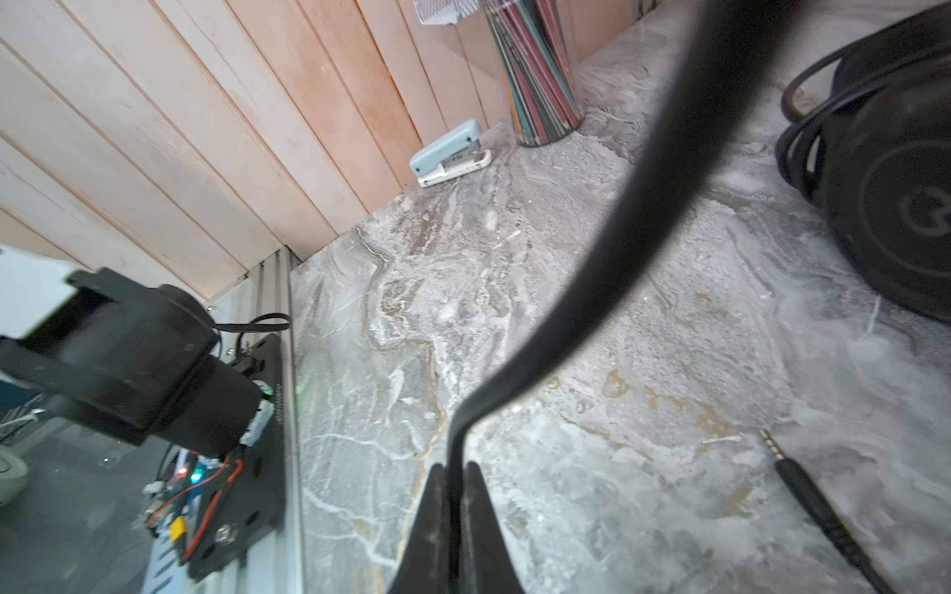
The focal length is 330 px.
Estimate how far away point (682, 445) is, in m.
0.158
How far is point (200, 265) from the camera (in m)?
0.516
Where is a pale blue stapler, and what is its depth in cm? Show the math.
Position in the image: (453, 155)
Opposite edges: (415, 174), (479, 142)
Size in the image = sqrt((479 - 415)**2 + (174 - 142)**2) = 72 px
Real size ~ 9.2 cm
Depth = focal length * real size / size in the image = 330 * 9.2 / 72 = 42.2 cm
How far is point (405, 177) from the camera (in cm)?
57.7
